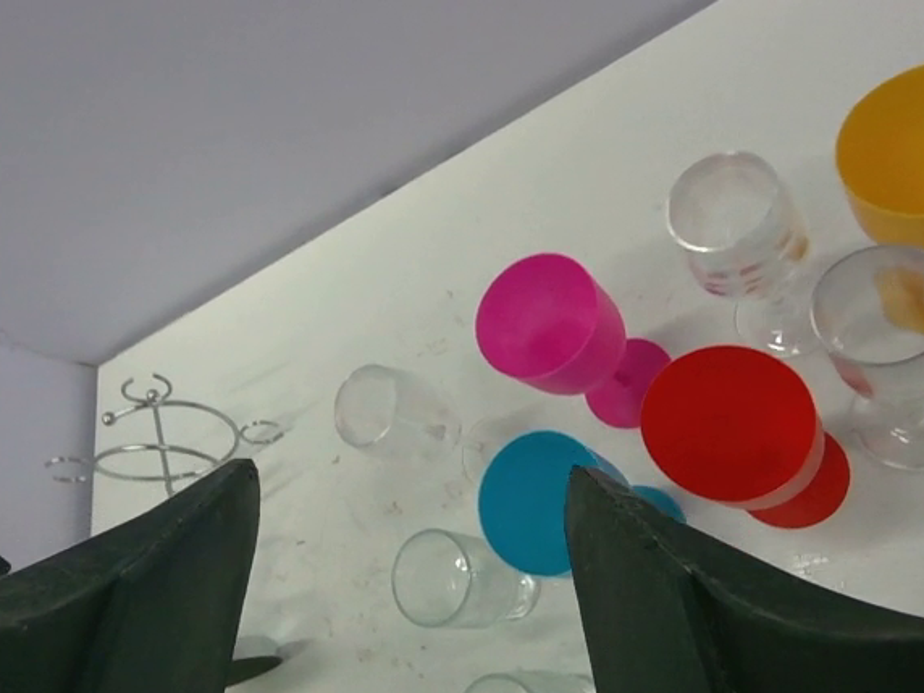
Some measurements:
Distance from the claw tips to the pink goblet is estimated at 32.0 cm.
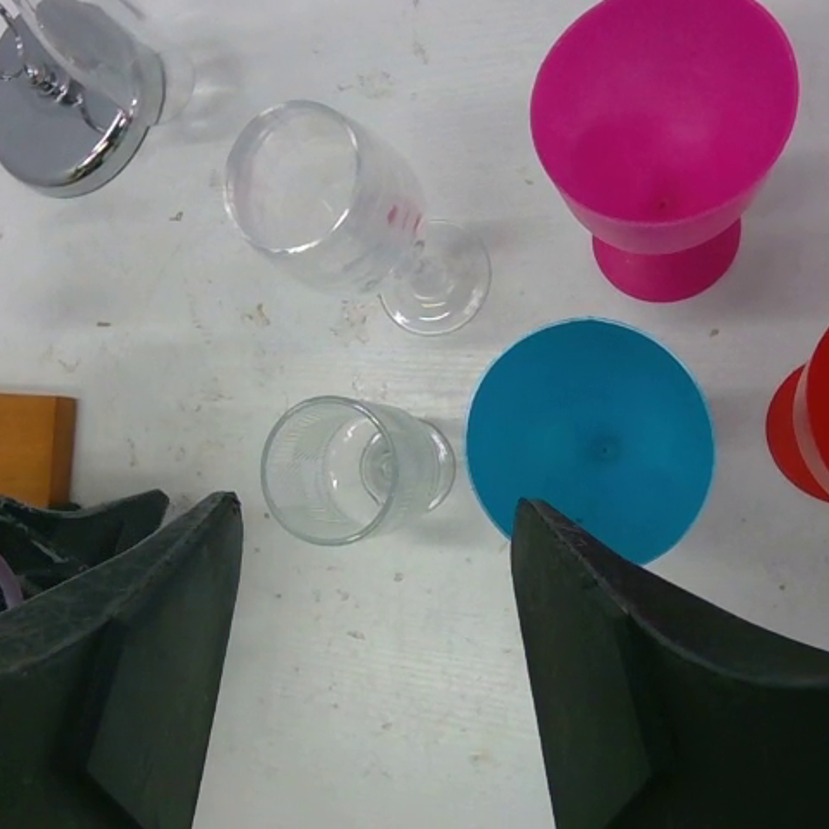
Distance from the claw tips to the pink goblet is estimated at 19.4 cm.
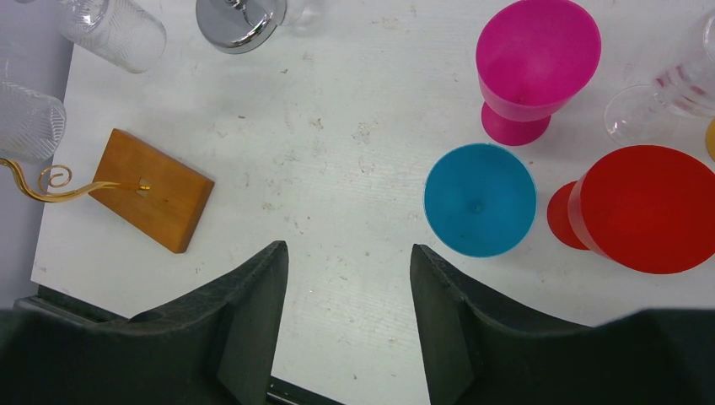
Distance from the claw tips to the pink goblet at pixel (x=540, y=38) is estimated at 23.1 cm.
